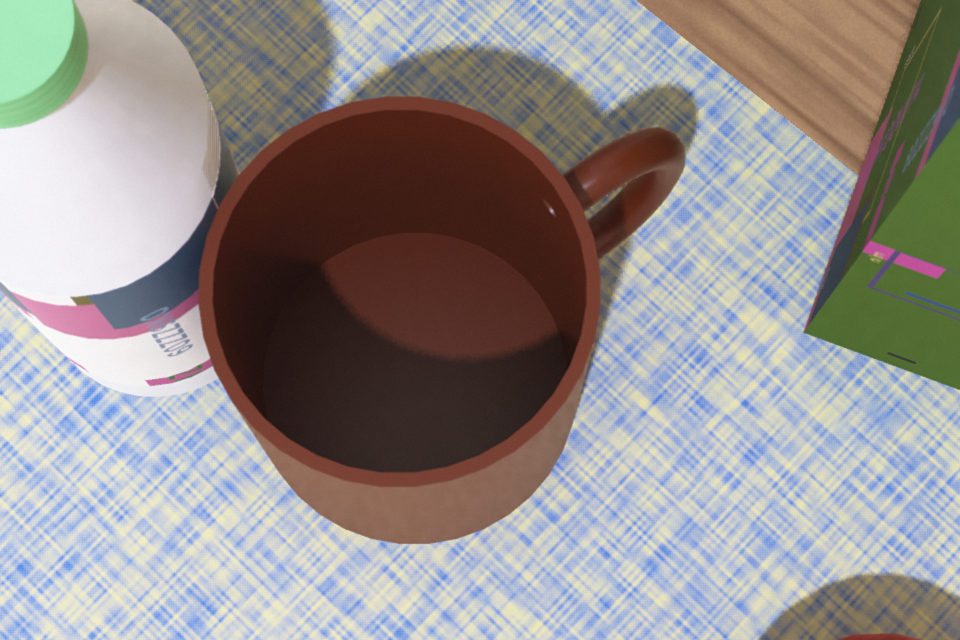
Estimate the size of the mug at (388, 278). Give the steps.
Real span ≈ 8.5 cm
Edge pixels: (219, 206), (587, 364)
Span in the image = √((587 - 219)² + (364 - 206)²) = 400 px
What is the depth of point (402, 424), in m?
0.517
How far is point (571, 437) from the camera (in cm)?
52.0
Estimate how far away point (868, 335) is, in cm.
50.5
